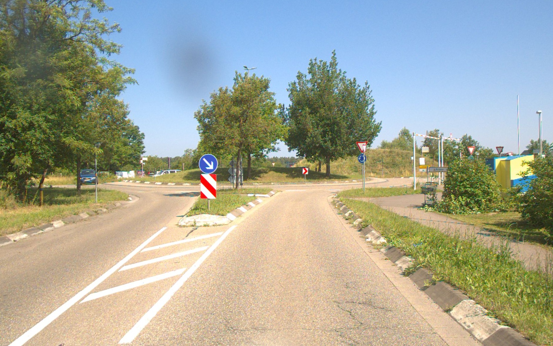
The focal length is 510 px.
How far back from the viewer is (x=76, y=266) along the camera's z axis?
835 centimetres

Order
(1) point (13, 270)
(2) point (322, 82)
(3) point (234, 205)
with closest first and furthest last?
(1) point (13, 270) → (3) point (234, 205) → (2) point (322, 82)

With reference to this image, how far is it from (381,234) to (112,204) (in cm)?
1650

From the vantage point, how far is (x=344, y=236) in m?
11.9

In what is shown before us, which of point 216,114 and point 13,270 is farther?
point 216,114

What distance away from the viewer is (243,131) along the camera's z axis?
1172 inches

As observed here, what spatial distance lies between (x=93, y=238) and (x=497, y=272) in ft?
29.3

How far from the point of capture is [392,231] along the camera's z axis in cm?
1151

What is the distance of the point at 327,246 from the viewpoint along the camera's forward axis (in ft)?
33.3

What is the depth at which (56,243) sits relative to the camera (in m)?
11.6

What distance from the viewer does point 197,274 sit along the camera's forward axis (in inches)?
294

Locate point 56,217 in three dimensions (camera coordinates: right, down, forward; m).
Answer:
(-7.14, 1.37, 16.62)

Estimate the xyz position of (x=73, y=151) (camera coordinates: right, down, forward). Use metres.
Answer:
(-9.00, -0.91, 22.62)

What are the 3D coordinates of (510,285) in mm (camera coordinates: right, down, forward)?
(2639, 1209, 5679)

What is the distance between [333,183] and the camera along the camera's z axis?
4417 centimetres

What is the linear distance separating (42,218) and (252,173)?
32.6 metres

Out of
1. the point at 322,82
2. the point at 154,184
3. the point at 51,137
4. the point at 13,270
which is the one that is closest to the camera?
the point at 13,270

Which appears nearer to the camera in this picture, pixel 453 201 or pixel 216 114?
pixel 453 201

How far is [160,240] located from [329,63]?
41757 mm

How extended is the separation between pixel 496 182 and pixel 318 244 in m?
14.5

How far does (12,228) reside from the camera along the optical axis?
13.5 m

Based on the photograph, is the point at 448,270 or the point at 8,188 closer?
the point at 448,270

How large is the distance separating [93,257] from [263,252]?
3079mm
